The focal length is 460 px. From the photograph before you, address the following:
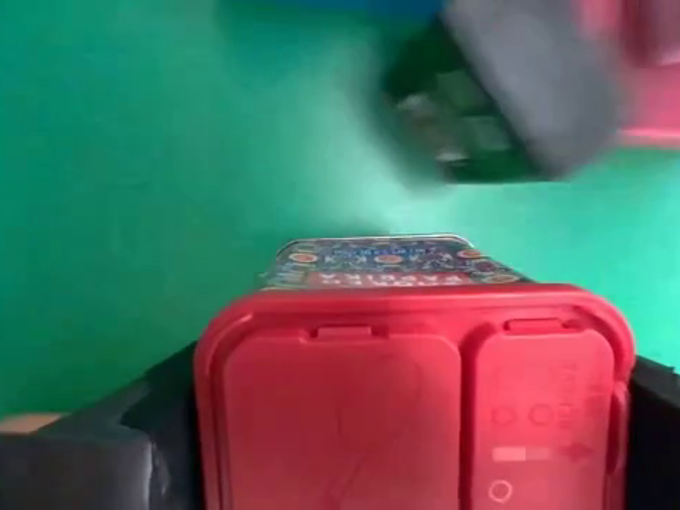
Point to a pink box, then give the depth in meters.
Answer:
[414, 404], 0.063 meters

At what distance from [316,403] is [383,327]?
14 mm

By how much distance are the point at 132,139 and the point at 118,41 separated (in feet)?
0.122

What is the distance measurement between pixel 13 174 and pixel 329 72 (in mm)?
130

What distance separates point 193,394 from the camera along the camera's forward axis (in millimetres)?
71

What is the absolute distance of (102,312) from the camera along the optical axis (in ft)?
0.624

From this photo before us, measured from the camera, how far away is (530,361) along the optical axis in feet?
0.208

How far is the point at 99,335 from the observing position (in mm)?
191

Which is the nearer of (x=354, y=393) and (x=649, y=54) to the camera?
(x=354, y=393)

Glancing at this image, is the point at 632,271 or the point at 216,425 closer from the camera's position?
the point at 216,425

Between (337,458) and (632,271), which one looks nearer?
(337,458)

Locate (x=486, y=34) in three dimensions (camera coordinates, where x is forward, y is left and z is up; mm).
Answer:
(110, -35, 53)

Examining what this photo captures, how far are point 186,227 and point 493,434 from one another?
0.156m

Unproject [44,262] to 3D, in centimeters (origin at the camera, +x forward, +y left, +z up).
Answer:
(18.5, 11.8, -0.3)

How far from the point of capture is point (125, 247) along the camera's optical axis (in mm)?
188

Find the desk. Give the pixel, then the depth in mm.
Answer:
(77, 184), 183 mm

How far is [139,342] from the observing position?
193mm

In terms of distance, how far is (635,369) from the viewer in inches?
2.93

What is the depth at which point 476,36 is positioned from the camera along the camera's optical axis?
11.0 centimetres
